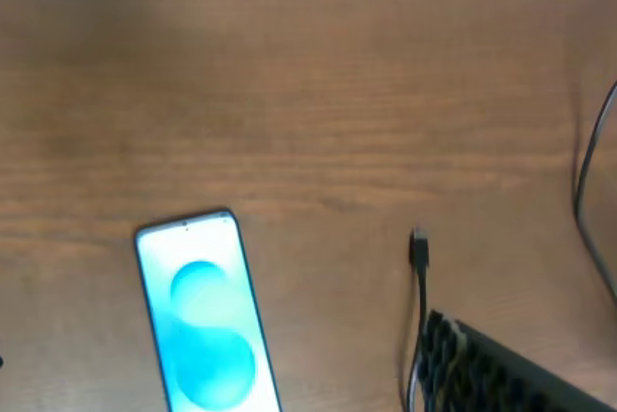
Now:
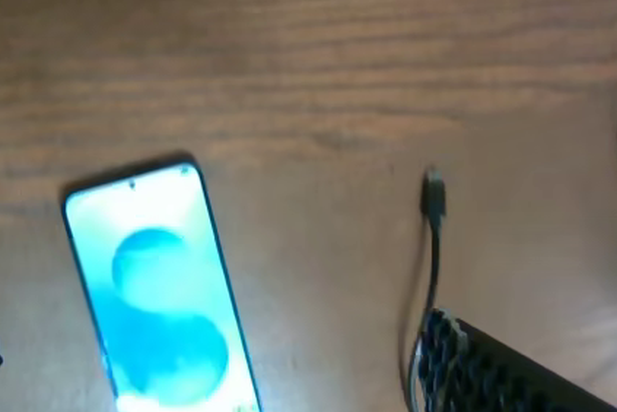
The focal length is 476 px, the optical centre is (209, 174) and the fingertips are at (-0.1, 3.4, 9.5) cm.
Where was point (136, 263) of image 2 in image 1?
[188, 288]
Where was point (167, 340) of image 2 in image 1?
[209, 352]
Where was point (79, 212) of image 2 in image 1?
[147, 245]
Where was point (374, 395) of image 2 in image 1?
out of view
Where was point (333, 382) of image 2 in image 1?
[343, 406]
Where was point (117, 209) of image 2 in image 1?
[175, 245]
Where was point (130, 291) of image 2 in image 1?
[183, 310]
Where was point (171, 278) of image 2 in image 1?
[214, 301]
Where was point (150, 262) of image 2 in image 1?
[199, 287]
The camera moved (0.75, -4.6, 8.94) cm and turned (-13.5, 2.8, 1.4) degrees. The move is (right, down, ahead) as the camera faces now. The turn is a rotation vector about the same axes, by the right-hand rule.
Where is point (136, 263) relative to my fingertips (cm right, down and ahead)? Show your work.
Match in image 1: (188, 288)
Lens distortion: small
With the camera's turn undone = (188, 288) rotated by (13.5, -2.8, -1.4) degrees = (167, 175)
Parallax in y = 175 − 263 = -88 px
Pixels from centre = 175 − 174 = 1 px
Depth = (focal length × move down − pixels from centre × move ahead) / parallax = (476 × (-4.6) − 1 × 8.94) / (-88) = (-2189.6 − 8.94) / (-88) = -2198.54 / (-88) = 25.0 cm
Right of the camera = (x − centre x) × depth / focal length = (136 − 209) × 25.0 / 476 = -3.8 cm
Down from the camera = (y − centre y) × depth / focal length = (263 − 174) × 25.0 / 476 = 4.7 cm
Offset = (right, down, depth) − fingertips = (-3.8, 4.7, 25.0) − (-0.1, 3.4, 9.5) = (-3.7, 1.3, 15.5) cm
Between the fingers? no
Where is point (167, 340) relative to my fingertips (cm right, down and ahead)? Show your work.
Match in image 1: (209, 352)
Lens distortion: small
With the camera's turn undone = (209, 352) rotated by (13.5, -2.8, -1.4) degrees = (189, 233)
Parallax in y = 233 − 340 = -107 px
Pixels from centre = 233 − 174 = 59 px
Depth = (focal length × move down − pixels from centre × move ahead) / parallax = (476 × (-4.6) − 59 × 8.94) / (-107) = (-2189.6 − 527.46) / (-107) = -2717.06 / (-107) = 25.4 cm
Right of the camera = (x − centre x) × depth / focal length = (167 − 209) × 25.4 / 476 = -2.2 cm
Down from the camera = (y − centre y) × depth / focal length = (340 − 174) × 25.4 / 476 = 8.9 cm
Offset = (right, down, depth) − fingertips = (-2.2, 8.9, 25.4) − (-0.1, 3.4, 9.5) = (-2.1, 5.5, 15.9) cm
Between the fingers? no
